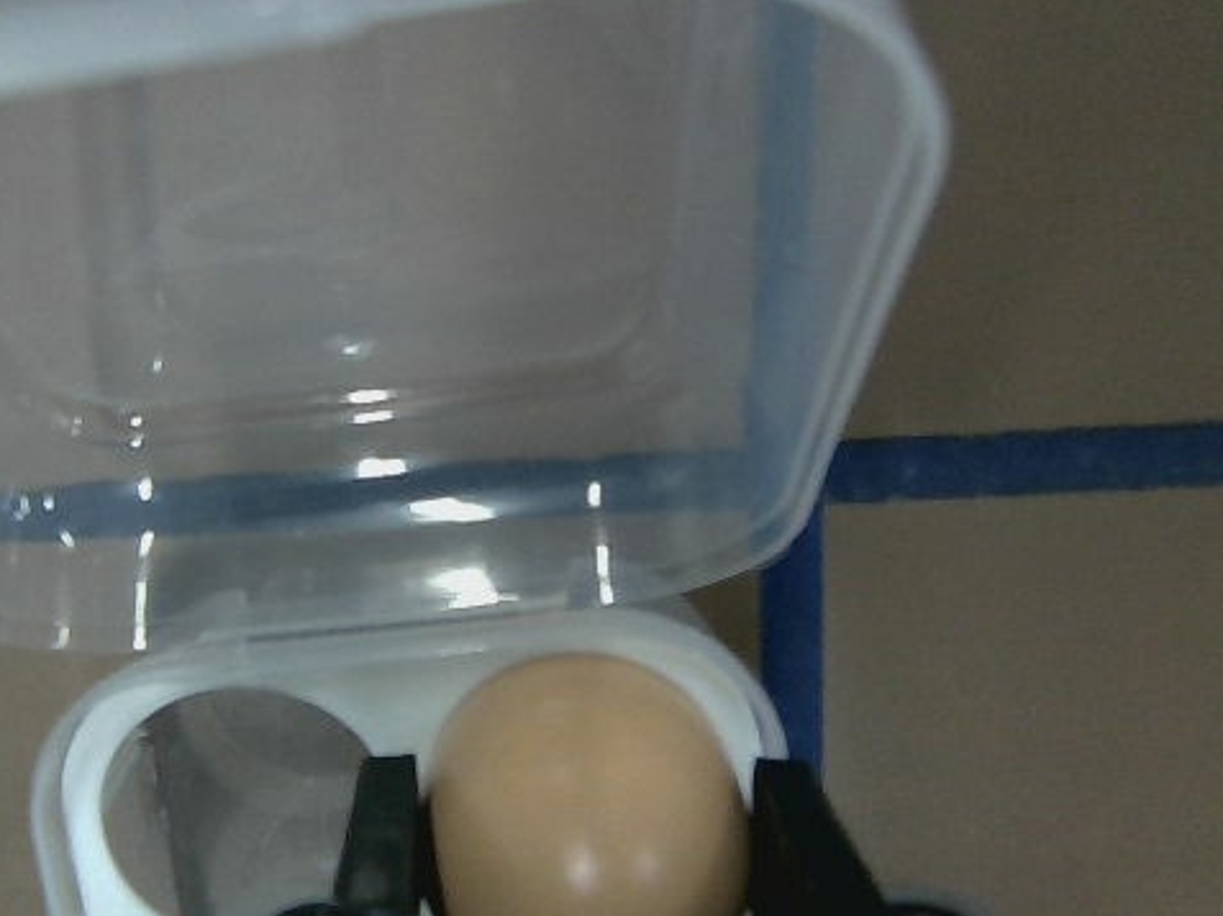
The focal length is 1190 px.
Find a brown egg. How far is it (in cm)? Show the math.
Location: (590, 842)
Opposite edges: (434, 848), (747, 848)
Size in pixels = 747 - 434 = 313 px
Physical size: about 3.7 cm
Depth = focal length * physical size / size in pixels = 1190 * 3.7 / 313 = 14.1 cm
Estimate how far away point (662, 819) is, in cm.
13.7
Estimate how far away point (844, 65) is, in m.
0.171
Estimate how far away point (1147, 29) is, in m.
0.169
